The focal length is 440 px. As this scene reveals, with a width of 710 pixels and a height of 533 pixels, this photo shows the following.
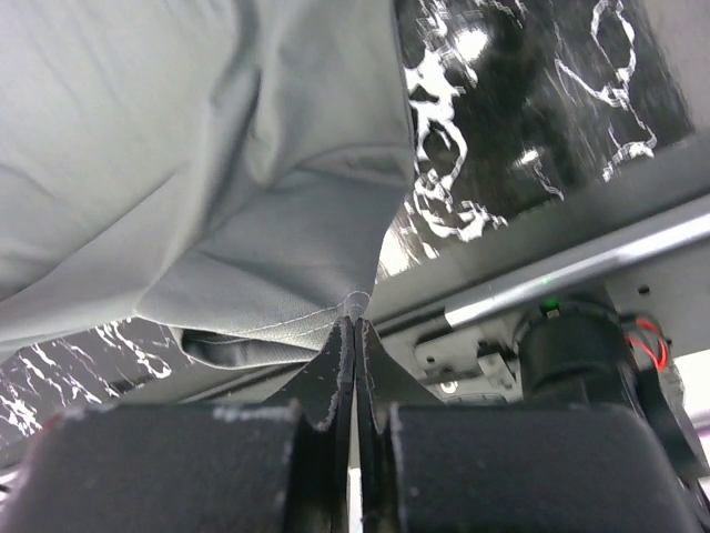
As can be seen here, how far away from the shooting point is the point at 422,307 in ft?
1.029

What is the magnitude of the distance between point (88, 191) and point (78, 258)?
0.063 m

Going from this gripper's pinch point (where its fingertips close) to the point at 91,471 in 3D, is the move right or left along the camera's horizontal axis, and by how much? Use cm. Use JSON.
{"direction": "left", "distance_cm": 1.8}

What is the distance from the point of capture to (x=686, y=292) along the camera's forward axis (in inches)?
9.66

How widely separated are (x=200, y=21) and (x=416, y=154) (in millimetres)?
148

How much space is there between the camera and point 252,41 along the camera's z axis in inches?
9.82

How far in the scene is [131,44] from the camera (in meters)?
0.270

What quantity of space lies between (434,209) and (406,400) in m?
0.204

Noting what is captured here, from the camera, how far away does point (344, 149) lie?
0.867 feet

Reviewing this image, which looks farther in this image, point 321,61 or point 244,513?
point 321,61

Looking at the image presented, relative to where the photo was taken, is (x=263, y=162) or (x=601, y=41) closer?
(x=601, y=41)

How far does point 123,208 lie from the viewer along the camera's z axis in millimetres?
338

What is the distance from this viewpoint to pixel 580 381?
189 mm

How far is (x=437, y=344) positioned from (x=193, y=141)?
217 mm

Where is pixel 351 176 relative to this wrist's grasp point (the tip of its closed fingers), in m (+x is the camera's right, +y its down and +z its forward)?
(-0.003, -0.078, 0.121)

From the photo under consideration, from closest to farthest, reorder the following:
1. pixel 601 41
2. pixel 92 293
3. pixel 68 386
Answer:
1. pixel 601 41
2. pixel 92 293
3. pixel 68 386

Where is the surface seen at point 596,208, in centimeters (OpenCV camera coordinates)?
(13.5, -3.6, 24.5)

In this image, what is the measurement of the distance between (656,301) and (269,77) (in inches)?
10.33

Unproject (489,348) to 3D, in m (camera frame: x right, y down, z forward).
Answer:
(0.090, 0.053, 0.299)

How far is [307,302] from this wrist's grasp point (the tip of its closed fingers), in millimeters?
84

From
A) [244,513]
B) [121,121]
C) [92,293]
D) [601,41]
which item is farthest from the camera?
[92,293]

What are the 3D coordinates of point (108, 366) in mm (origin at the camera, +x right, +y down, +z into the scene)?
(-258, 98, 442)

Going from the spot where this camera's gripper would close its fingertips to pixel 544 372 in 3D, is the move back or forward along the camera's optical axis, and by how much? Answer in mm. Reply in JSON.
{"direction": "forward", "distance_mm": 77}

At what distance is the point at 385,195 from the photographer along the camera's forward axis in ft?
0.874

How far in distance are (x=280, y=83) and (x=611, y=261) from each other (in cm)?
22.2

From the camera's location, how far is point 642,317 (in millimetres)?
259
